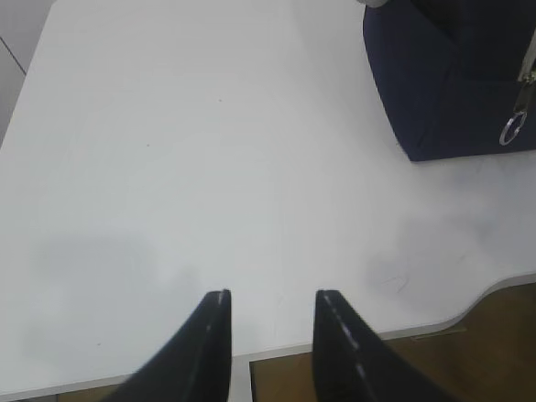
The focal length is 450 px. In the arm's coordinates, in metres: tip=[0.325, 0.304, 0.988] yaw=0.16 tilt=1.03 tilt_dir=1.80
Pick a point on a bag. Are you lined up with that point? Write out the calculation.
Bag: at (465, 74)
Spot straight below the gripper: below the image
Error right in the image ≈ 0.126 m
Error up in the image ≈ 0.220 m
Image right, in the arm's axes = (cos(yaw), sin(yaw)) = (cos(0.16), sin(0.16)) = (0.987, 0.159)
Image up, in the arm's axes = (-sin(yaw), cos(yaw)) = (-0.159, 0.987)
Move = error right * image right + error up * image up = 0.126 * (0.987, 0.159) + 0.220 * (-0.159, 0.987) = (0.089, 0.237) m
Goal = tip + move = (0.325, 0.304) + (0.089, 0.237) = (0.414, 0.541) m
Distance to move = sqrt(0.089^2 + 0.237^2) = 0.253 m
Lined up (within 0.02 m)? 0.253 >= 0.02, so no
